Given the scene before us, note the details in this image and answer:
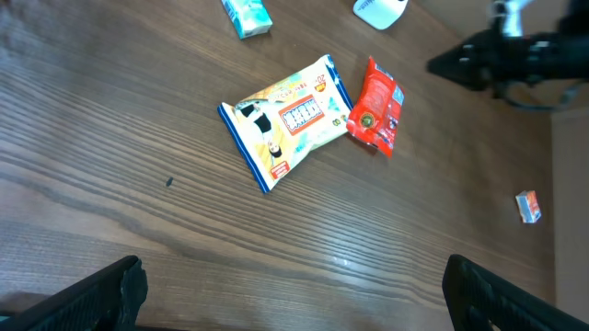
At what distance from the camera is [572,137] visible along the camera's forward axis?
0.866 m

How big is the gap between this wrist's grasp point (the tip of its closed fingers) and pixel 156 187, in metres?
0.324

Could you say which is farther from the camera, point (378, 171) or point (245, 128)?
point (378, 171)

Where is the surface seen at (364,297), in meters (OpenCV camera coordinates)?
(0.115, 0.218, 0.494)

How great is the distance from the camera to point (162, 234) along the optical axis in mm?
366

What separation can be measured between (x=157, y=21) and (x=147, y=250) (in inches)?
11.81

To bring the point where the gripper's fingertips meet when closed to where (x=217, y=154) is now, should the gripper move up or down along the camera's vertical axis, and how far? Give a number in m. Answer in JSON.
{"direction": "up", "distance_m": 0.049}

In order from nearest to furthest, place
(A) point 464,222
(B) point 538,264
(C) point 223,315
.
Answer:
(C) point 223,315
(A) point 464,222
(B) point 538,264

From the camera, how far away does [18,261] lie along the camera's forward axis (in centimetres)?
30.1

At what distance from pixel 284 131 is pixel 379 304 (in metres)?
0.336

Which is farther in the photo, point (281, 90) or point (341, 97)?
point (341, 97)

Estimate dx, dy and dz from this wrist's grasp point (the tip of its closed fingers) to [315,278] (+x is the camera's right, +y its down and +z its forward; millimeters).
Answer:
(31, 137, 360)

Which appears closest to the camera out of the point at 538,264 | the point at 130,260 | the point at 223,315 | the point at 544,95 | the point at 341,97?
the point at 130,260

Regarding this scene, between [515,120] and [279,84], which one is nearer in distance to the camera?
[279,84]

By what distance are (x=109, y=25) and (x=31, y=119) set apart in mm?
147

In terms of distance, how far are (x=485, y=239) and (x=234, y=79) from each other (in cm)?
64.5

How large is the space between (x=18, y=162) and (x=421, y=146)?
24.94 inches

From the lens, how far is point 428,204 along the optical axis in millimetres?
600

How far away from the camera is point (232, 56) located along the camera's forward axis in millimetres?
445

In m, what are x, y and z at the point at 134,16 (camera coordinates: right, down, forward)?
(-0.210, -0.196, 0.387)

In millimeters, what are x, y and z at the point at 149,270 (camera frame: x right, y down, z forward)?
(-174, 125, 354)

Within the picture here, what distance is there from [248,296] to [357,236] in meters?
0.204

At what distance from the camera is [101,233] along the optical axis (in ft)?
1.104

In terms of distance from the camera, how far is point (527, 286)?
0.728 m

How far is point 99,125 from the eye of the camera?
35.1 cm

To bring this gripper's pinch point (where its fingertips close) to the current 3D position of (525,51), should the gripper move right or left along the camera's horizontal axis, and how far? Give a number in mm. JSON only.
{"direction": "right", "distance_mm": 280}

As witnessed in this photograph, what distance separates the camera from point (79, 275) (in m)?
0.322
